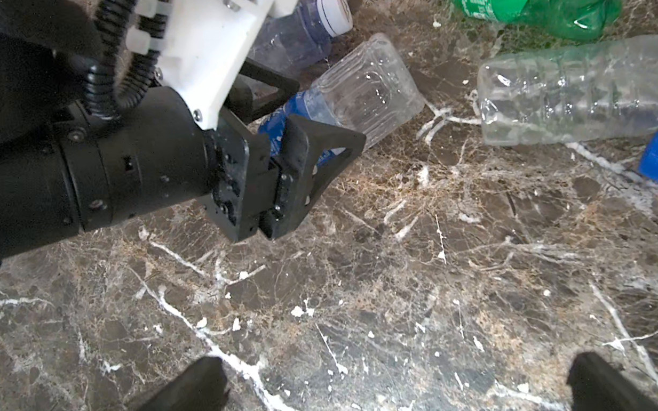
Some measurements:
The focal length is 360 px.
point [548, 21] z-depth ... 0.196 m
which nearer point [257, 196] or point [340, 94] ... Point [257, 196]
point [365, 331] observed depth ... 0.282 m
